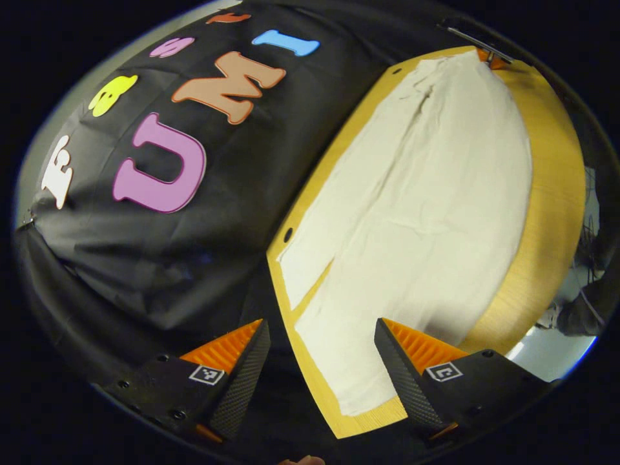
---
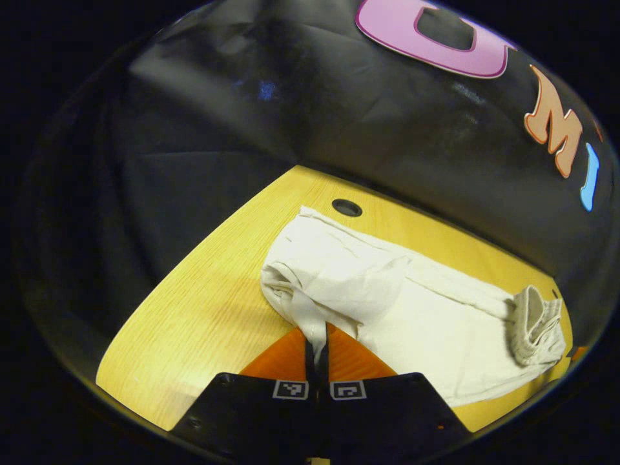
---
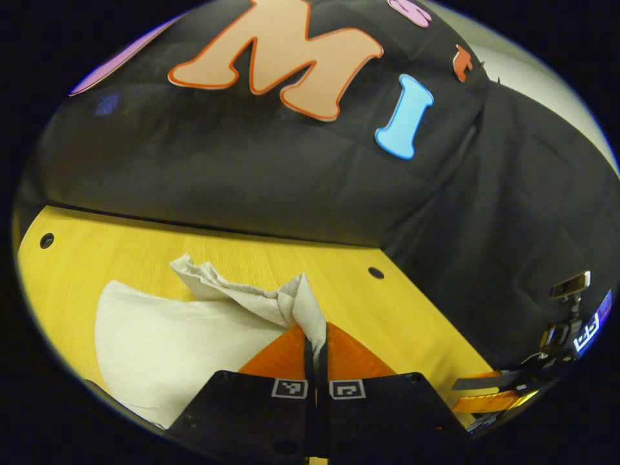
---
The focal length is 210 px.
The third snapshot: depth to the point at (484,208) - 603 mm
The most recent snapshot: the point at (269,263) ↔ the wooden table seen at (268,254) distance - 33 mm
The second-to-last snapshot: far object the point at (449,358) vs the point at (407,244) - the point at (407,244)
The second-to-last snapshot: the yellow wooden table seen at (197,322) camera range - 123 mm
